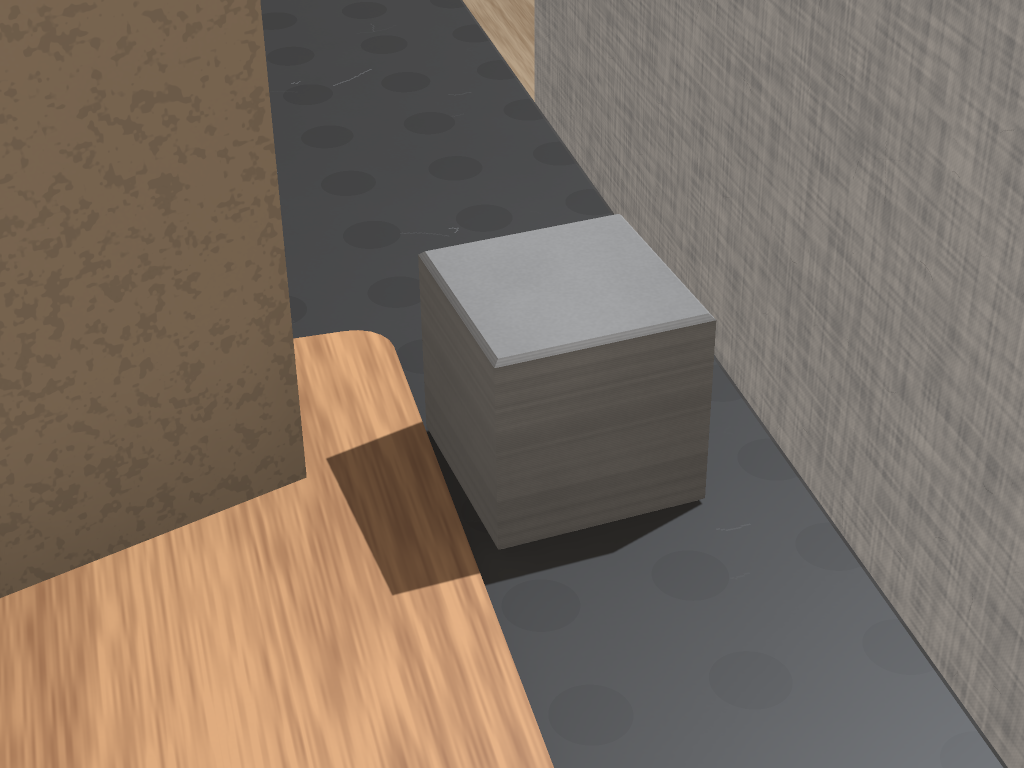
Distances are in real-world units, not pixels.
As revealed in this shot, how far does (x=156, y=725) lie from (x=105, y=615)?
0.032m

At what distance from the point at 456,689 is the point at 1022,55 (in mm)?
465

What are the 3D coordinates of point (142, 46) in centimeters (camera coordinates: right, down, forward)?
(-6.2, -5.6, 28.9)

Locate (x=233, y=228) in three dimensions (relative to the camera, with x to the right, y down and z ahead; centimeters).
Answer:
(-5.1, -2.8, 31.6)

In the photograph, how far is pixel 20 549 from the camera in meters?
0.322

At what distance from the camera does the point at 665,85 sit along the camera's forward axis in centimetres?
108.0

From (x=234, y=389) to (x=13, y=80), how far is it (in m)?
0.079

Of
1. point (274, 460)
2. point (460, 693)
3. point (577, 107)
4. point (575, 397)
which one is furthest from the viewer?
point (577, 107)

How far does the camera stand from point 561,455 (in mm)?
330

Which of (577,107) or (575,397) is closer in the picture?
(575,397)

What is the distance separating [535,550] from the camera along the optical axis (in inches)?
13.33

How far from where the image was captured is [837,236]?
871 mm

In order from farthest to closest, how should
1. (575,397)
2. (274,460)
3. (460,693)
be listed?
1. (274,460)
2. (575,397)
3. (460,693)

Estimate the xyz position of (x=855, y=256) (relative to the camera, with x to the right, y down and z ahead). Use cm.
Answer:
(16.9, -6.3, 85.4)

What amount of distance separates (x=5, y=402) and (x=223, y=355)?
4.2 cm

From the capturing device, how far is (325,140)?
1.609 ft

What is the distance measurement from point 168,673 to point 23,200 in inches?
3.40

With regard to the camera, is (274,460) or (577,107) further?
(577,107)

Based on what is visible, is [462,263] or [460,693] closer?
[460,693]

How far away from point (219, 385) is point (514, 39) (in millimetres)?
2275

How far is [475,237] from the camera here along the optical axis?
0.443 metres

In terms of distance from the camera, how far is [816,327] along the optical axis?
915 millimetres

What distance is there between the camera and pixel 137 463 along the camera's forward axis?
0.328 metres
